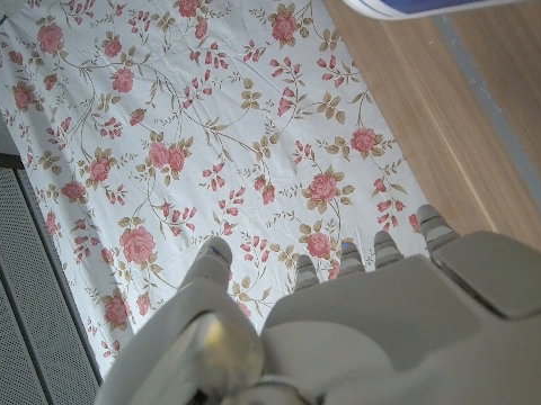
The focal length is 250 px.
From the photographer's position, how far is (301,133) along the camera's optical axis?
53.2 cm

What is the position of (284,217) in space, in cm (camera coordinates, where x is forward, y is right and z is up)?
(53.1, 3.2, -3.0)

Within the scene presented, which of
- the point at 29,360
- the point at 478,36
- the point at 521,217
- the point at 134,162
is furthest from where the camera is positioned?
the point at 29,360

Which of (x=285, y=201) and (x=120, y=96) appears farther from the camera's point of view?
(x=120, y=96)

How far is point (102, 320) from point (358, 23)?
2.590 ft

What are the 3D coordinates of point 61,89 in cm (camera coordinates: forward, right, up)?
(71.2, -54.7, 27.3)

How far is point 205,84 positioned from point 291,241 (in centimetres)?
38.7

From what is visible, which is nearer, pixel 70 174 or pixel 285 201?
pixel 285 201

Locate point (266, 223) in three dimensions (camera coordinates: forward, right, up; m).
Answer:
(0.541, -0.006, -0.042)

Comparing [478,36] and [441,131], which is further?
[441,131]

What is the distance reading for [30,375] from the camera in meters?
1.06

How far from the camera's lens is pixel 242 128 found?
0.57m

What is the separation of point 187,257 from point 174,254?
34 millimetres

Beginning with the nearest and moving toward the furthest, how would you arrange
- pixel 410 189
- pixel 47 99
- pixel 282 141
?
pixel 410 189, pixel 282 141, pixel 47 99

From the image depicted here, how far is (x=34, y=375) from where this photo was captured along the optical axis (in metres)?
1.07

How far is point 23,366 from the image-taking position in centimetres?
105.7

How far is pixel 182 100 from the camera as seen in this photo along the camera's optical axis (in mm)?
616

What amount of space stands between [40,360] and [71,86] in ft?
3.48

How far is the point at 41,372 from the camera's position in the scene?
1.09 meters

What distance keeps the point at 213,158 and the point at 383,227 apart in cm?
39.3

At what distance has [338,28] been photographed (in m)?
0.51

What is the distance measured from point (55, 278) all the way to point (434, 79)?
1.69 meters

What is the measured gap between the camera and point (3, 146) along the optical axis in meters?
1.39
